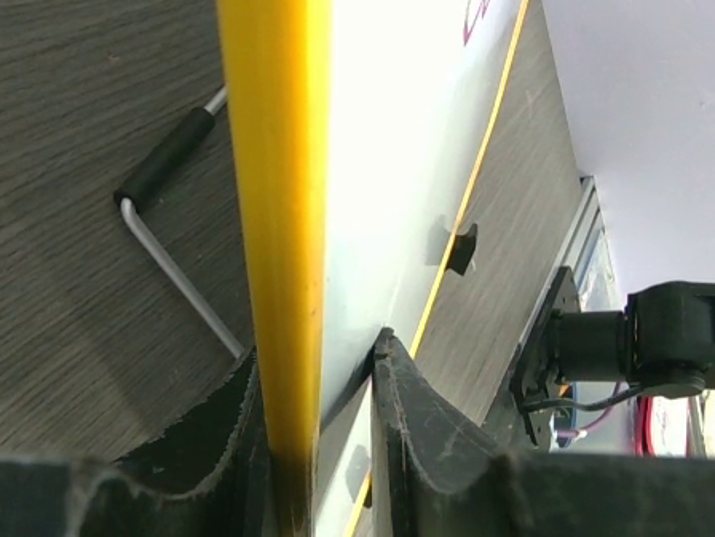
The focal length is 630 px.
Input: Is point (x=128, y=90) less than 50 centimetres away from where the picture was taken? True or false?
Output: True
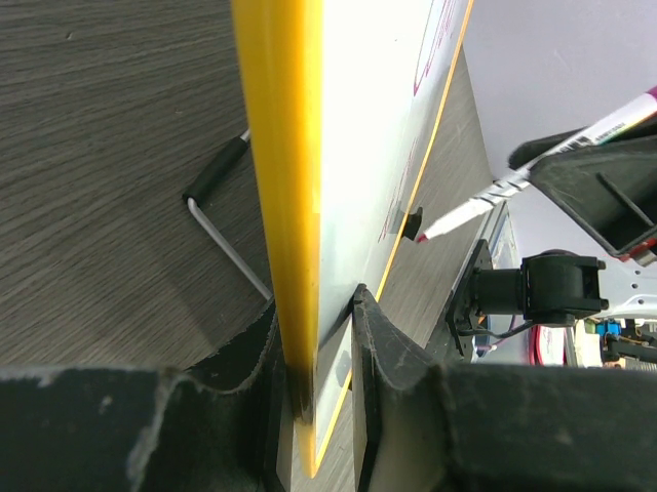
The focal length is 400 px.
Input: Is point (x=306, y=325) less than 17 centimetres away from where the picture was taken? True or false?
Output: True
